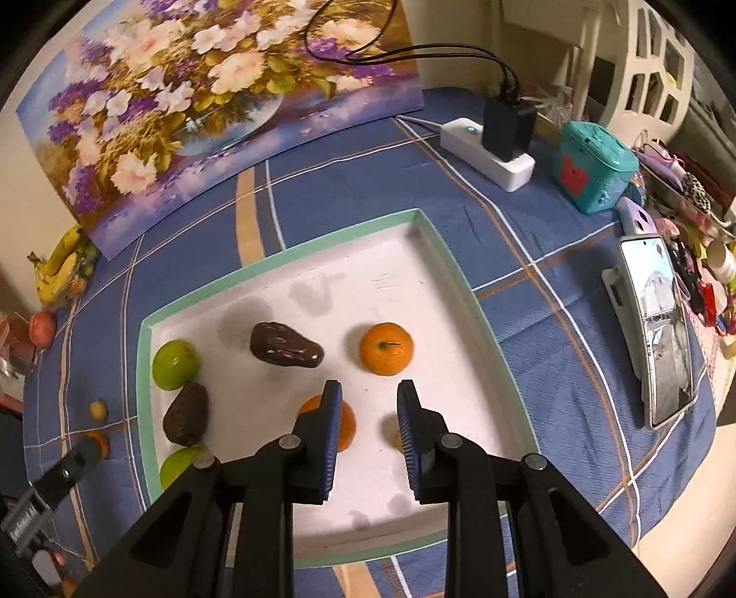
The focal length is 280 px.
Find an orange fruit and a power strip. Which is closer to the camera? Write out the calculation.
Orange fruit: pixel (387, 345), depth ≈ 17.5 cm
Power strip: pixel (461, 135), depth ≈ 26.2 cm
Depths: 17.5 < 26.2
Closer to the camera: orange fruit
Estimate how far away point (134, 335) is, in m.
0.252
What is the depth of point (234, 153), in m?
0.314
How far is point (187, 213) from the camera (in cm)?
32.4
